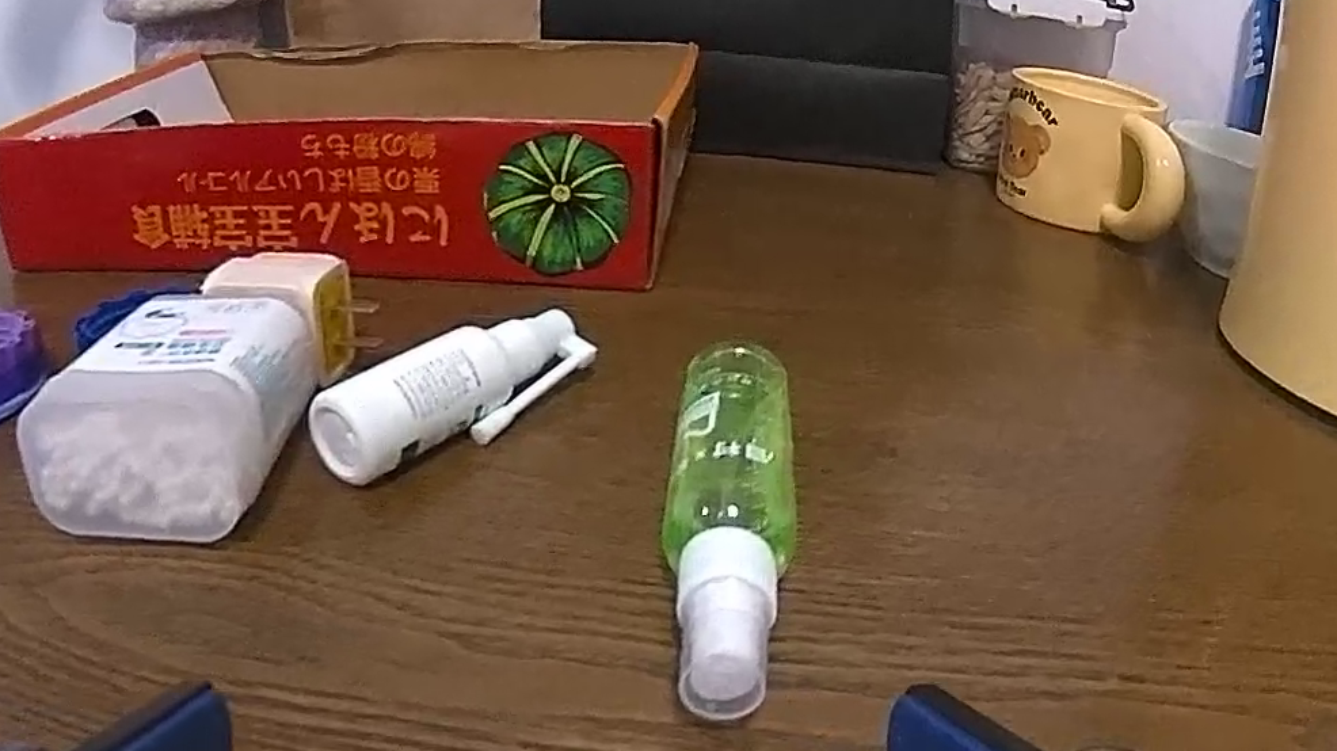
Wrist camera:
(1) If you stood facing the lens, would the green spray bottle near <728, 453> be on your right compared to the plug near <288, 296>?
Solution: no
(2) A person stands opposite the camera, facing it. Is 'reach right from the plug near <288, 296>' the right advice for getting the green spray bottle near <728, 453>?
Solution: no
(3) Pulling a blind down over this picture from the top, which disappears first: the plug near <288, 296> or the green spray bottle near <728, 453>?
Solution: the plug
